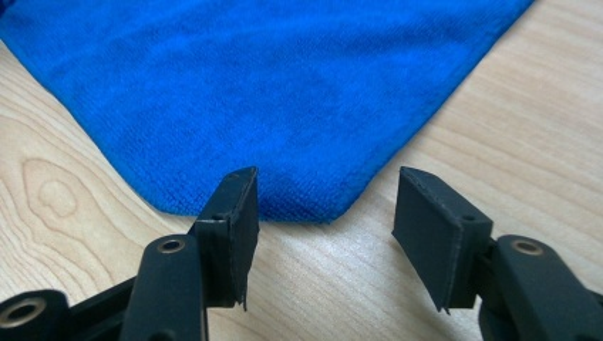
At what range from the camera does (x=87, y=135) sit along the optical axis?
15.0 centimetres

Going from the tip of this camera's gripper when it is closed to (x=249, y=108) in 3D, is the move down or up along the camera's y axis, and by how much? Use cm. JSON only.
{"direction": "up", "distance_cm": 3.6}

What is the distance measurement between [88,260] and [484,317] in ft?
0.442

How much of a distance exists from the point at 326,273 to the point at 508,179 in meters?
0.078

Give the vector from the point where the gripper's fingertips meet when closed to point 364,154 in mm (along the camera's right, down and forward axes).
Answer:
(17, -13, 14)

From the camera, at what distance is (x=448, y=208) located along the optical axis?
0.072 meters

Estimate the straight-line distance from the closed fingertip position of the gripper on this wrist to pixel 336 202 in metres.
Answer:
0.008

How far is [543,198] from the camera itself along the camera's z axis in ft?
0.367

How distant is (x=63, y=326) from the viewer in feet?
0.171

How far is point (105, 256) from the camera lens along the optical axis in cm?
12.1

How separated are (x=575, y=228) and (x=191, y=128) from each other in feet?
0.512

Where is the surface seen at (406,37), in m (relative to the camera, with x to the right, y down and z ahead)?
(0.053, -0.067, 0.154)

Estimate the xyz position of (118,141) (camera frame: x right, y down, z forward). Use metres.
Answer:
(-0.086, -0.014, 0.145)

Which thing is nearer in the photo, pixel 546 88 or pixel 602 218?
pixel 602 218

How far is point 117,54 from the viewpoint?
0.568 feet

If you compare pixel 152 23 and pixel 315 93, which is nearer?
pixel 315 93

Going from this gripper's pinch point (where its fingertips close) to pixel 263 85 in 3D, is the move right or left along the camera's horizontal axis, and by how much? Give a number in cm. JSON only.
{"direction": "left", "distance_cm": 2.7}

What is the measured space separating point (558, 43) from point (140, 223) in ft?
0.666

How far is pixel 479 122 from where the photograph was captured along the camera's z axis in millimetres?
129

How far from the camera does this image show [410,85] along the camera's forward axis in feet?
0.462

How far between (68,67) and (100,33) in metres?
0.029

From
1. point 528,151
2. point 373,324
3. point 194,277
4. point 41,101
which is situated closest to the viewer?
point 194,277

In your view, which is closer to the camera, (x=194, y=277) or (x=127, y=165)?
(x=194, y=277)

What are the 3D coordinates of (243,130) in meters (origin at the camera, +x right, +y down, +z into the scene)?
(-0.026, -0.018, 0.141)

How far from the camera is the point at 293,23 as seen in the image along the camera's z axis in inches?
6.63

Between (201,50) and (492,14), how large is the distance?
0.497ft

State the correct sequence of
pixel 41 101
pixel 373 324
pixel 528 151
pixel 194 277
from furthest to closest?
1. pixel 41 101
2. pixel 528 151
3. pixel 373 324
4. pixel 194 277
